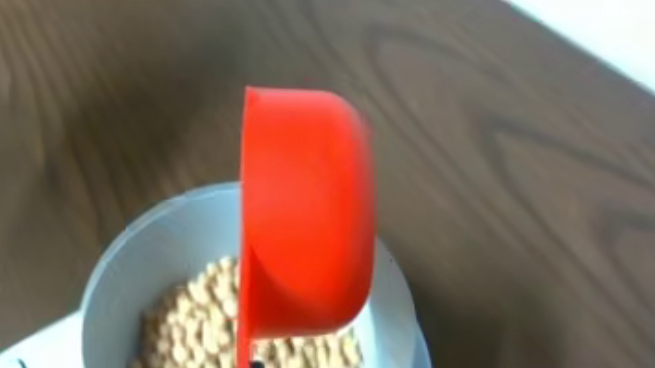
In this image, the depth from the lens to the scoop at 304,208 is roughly 10.4 cm.
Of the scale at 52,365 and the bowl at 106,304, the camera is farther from the scale.
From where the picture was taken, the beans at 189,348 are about 23.4 cm away.
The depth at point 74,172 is 36.0 cm.
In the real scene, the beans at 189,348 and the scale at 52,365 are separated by 7.5 cm, point to point.
